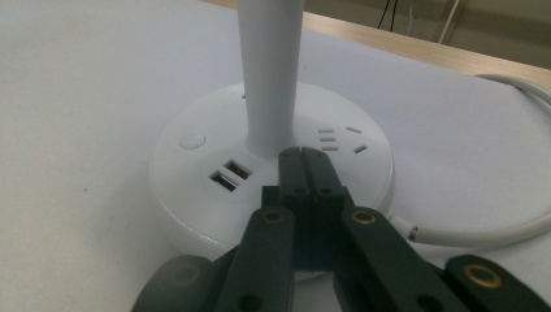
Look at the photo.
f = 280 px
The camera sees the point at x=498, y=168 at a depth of 164 millimeters.
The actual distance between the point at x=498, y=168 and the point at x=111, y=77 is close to 286 millimeters.
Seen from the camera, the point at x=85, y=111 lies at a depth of 202 millimeters.
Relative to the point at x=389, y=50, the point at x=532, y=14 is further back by 680 millimeters.
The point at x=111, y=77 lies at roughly 234 millimeters from the camera.
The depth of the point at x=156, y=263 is 124 millimeters.
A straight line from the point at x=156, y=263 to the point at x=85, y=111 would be 140 millimeters long.
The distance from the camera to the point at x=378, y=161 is 127 millimeters.
